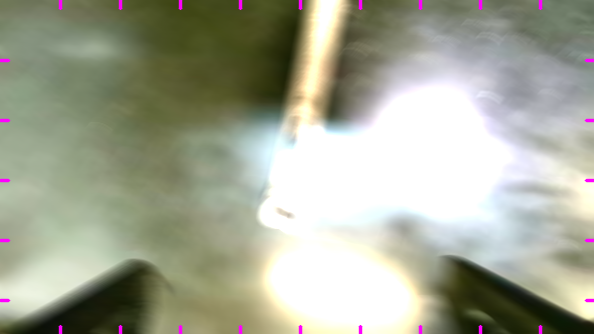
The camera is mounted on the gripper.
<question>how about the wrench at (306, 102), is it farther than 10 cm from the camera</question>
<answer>yes</answer>
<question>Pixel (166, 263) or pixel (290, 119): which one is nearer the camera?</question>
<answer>pixel (290, 119)</answer>
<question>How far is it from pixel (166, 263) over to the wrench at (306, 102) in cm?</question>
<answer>14.5</answer>
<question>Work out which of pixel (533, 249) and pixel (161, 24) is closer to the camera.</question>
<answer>pixel (161, 24)</answer>
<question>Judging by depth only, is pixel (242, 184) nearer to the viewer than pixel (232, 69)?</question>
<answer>no</answer>
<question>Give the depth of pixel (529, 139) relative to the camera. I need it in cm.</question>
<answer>15.4</answer>
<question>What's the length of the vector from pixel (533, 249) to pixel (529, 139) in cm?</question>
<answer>7.0</answer>
